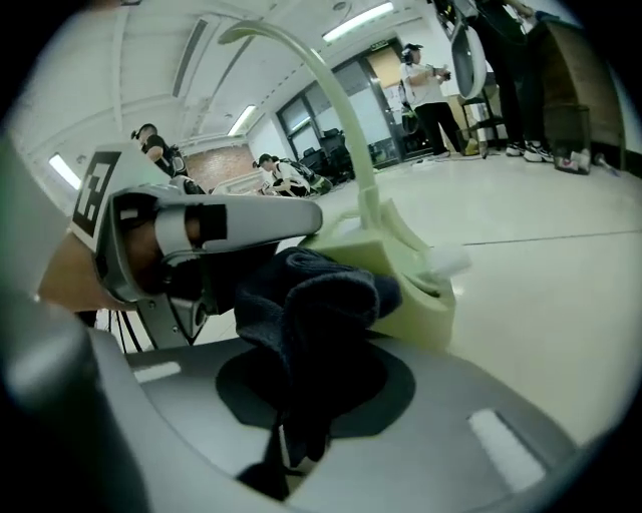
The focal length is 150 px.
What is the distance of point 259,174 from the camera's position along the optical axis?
2106 mm

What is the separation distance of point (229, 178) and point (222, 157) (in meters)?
0.692

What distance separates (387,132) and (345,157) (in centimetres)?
125.2

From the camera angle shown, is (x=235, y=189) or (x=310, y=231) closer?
(x=310, y=231)

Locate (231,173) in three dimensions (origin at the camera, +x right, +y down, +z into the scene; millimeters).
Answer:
(-2566, -2191, 3648)

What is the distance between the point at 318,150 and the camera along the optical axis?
3286mm

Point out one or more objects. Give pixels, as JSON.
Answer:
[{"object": "dark cloth", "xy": [319, 302]}]

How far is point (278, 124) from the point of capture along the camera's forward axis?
330.4 cm

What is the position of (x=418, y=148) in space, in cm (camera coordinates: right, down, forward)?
(188.0, -199.7, 232.6)

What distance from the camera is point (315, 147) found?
11.129 ft

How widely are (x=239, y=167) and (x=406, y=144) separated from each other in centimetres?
436.0

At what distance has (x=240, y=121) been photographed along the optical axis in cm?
267.0

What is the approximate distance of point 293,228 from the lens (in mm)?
97

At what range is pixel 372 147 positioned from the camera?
279.2 cm

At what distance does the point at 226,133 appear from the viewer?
3.174 metres
